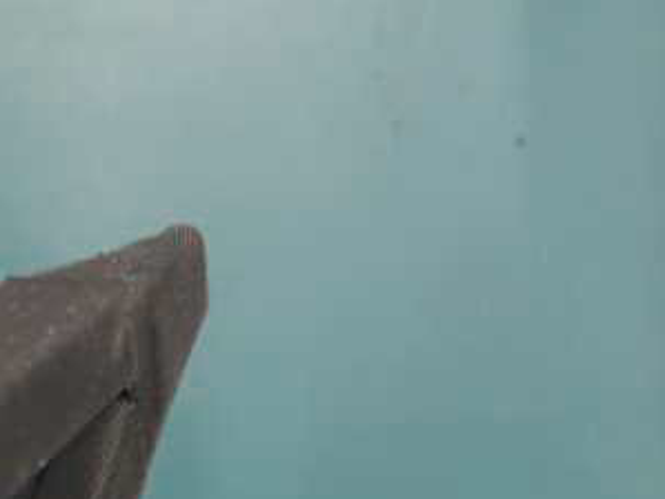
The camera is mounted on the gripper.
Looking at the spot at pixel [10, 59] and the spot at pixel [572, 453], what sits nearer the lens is the spot at pixel [572, 453].
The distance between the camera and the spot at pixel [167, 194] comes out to 11.4 inches.
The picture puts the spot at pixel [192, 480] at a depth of 10.3 inches.
